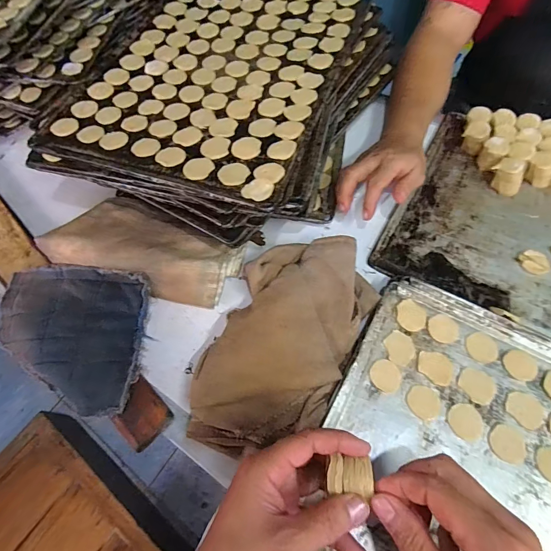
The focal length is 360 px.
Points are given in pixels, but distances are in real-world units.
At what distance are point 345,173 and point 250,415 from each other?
1.011 ft

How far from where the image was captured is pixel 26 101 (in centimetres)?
52.8

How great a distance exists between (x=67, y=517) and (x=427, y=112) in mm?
1132

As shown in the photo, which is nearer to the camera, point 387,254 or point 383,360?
point 383,360

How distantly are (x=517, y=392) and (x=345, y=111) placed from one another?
43.0cm

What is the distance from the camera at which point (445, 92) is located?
553mm

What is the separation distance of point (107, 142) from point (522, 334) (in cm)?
52.3

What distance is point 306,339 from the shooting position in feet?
1.28

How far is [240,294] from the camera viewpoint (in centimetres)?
45.8

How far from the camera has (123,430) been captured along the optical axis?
0.36 meters

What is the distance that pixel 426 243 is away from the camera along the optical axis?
471 millimetres

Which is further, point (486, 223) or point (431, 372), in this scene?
point (486, 223)

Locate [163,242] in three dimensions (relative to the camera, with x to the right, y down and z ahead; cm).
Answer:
(-14.3, -4.4, 44.7)

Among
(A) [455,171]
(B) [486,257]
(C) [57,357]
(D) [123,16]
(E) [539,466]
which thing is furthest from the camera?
(D) [123,16]

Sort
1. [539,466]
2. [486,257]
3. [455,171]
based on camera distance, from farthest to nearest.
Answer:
[455,171], [486,257], [539,466]

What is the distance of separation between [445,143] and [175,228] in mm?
434

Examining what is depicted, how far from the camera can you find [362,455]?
28.5cm

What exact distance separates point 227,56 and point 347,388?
0.47m

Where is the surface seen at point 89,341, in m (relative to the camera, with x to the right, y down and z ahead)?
(-0.210, 0.073, 0.404)

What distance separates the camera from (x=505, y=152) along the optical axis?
0.49m

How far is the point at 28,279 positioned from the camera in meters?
0.44

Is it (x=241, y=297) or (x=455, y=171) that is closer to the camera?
(x=241, y=297)

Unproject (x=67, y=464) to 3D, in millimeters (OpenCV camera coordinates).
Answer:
(-524, 472, 922)
